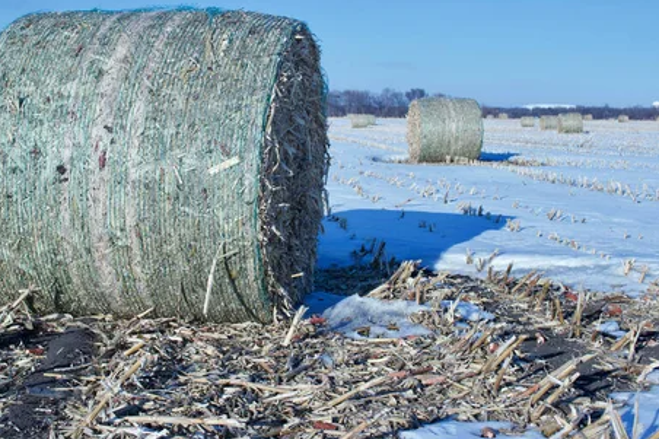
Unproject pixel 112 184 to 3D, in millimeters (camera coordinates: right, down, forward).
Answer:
(-1345, -217, 4886)

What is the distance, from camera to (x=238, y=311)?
203 inches

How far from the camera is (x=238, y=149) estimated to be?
4813mm

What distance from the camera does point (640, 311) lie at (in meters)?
5.81

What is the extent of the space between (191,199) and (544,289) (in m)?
2.80

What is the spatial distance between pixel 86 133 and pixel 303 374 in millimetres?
2036

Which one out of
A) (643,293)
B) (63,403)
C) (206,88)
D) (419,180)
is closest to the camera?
(63,403)

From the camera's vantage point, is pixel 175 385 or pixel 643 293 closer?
pixel 175 385

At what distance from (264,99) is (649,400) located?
2.72 meters

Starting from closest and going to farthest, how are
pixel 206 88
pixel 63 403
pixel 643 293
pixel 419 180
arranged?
pixel 63 403
pixel 206 88
pixel 643 293
pixel 419 180

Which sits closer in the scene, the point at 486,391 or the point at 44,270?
the point at 486,391

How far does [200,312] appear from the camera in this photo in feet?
16.9

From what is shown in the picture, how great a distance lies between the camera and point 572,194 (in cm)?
1284

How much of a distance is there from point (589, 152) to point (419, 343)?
67.1 ft

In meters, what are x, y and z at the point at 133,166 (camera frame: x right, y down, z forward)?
(-1.21, -0.32, 4.86)

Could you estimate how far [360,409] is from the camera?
393 cm

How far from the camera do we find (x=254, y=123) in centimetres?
483

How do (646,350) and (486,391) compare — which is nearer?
(486,391)

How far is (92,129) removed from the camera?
16.2 feet

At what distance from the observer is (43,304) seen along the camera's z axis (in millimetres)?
5326

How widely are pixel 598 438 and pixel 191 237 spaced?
101 inches

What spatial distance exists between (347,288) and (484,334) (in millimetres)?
1863

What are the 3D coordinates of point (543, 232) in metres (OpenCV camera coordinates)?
(2.36, 0.14, 8.93)
